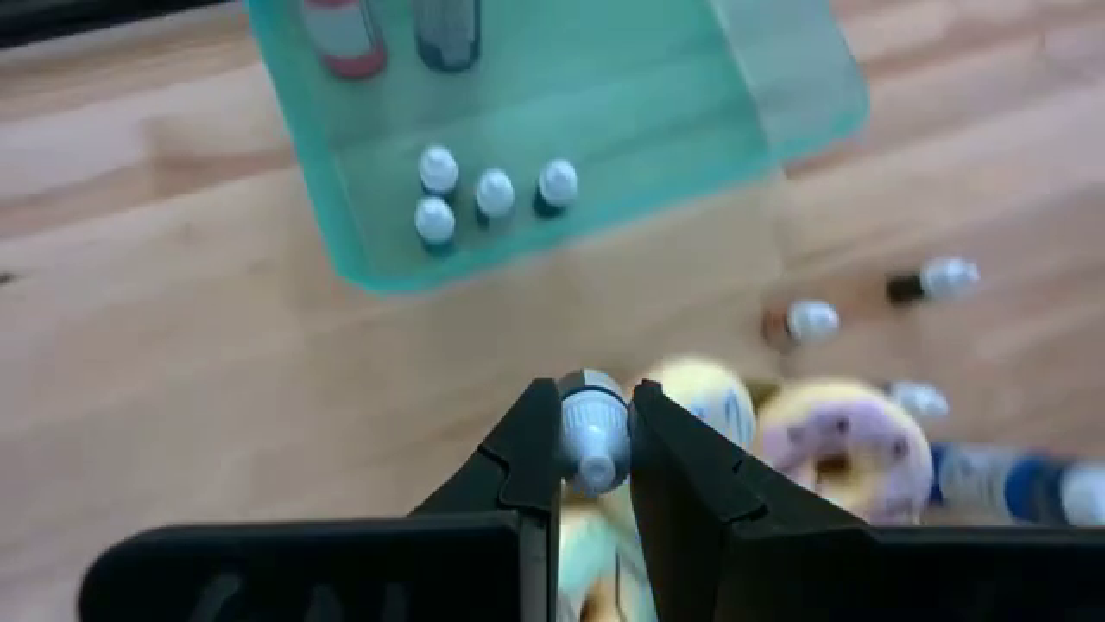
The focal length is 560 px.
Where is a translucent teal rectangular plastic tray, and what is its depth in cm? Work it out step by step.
Position in the image: (674, 92)
Edge pixels: (296, 145), (824, 145)
Span in pixels = 824 - 296 = 528 px
Physical span ≈ 29.5 cm
Distance = focal length * physical span / span in pixels = 560 * 29.5 / 528 = 31.3 cm
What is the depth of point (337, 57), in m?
0.270
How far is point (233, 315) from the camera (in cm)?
26.7
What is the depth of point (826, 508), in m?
0.062
